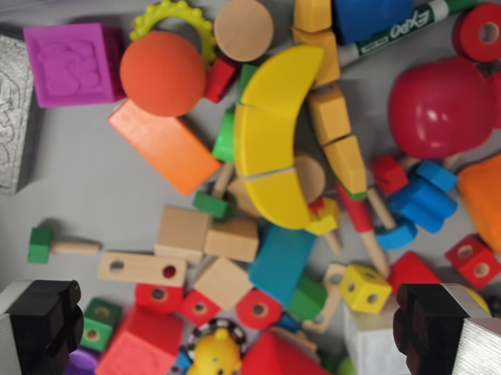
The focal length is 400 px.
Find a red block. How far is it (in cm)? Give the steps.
Location: (143, 348)
Edges: (113, 339), (175, 357)
Span in the image = √((175 - 113)² + (357 - 339)²) = 65 px
True span ≈ 5.8 cm
Distance = focal length × true span / span in the image = 400 × 5.8 / 65 = 35.7 cm
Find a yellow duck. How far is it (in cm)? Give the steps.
Location: (216, 351)
Edges: (194, 351), (239, 351)
Span in the image = 239 - 194 = 45 px
True span ≈ 4.6 cm
Distance = focal length × true span / span in the image = 400 × 4.6 / 45 = 40.9 cm
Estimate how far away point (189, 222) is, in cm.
37.1
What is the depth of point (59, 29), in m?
0.275
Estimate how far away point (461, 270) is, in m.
0.374
